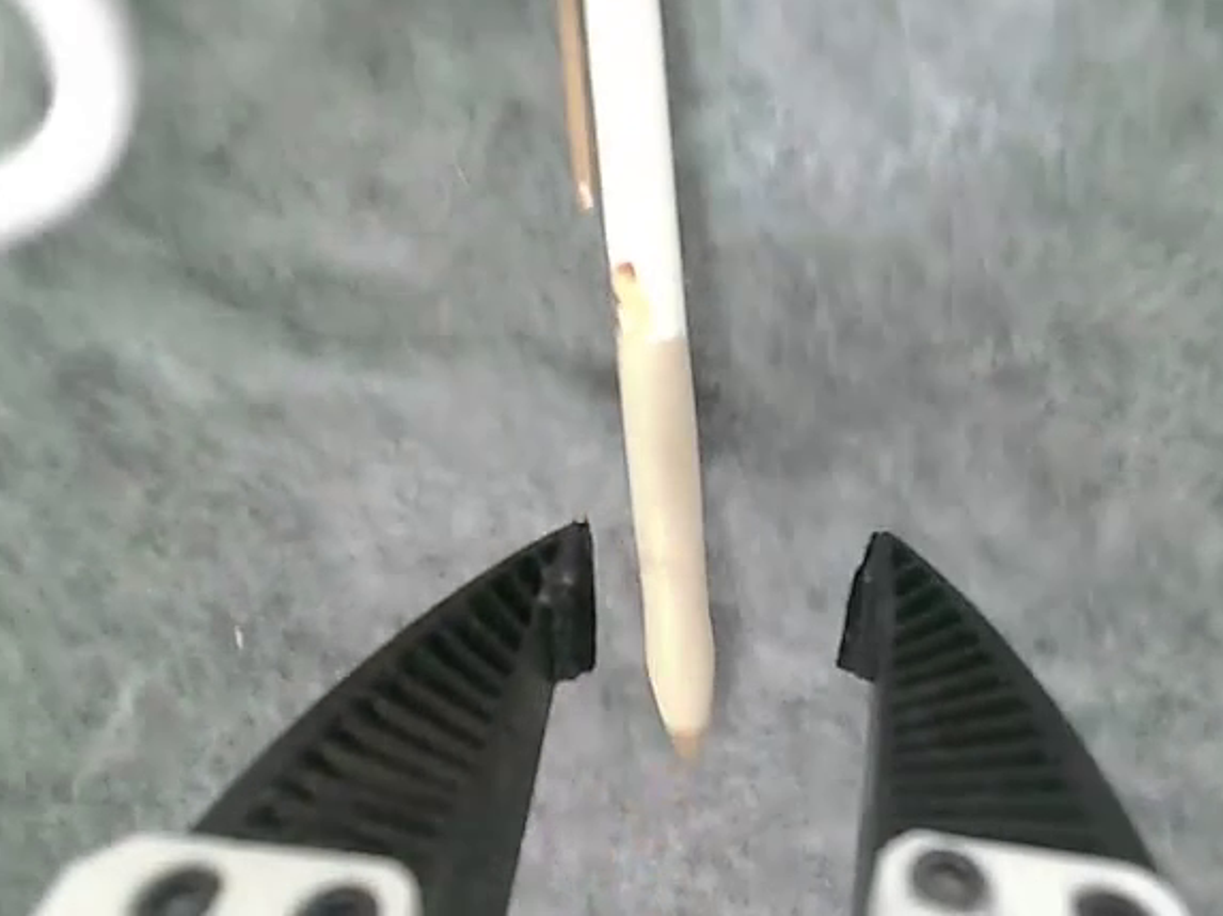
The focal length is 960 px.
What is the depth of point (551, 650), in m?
0.12
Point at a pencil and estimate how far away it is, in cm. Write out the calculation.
Pixel: (622, 9)
Endpoints: (617, 325), (685, 319)
Apparent size = √((685 − 617)² + (325 − 319)²) = 68 px
Real size ≈ 1.0 cm
Distance from the camera = focal length × real size / apparent size = 960 × 1.0 / 68 = 14.1 cm
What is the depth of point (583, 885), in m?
0.17
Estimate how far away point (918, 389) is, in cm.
15.0
